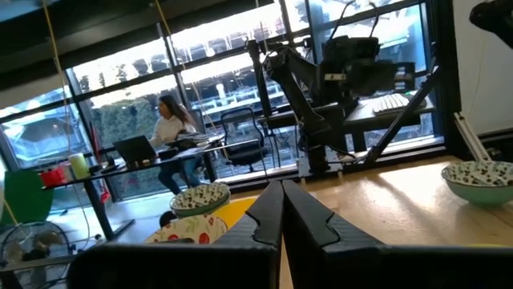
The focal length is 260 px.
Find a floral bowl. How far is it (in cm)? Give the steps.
Pixel: (203, 197)
Edges: (171, 205), (229, 194)
Size in pixels = sqrt((229 - 171)^2 + (205 - 194)^2) = 59 px
Actual size: about 12.4 cm
Depth = focal length * actual size / size in pixels = 260 * 12.4 / 59 = 54.6 cm
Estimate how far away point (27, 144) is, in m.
3.509
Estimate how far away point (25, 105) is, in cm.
336.5
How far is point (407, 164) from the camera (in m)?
0.708
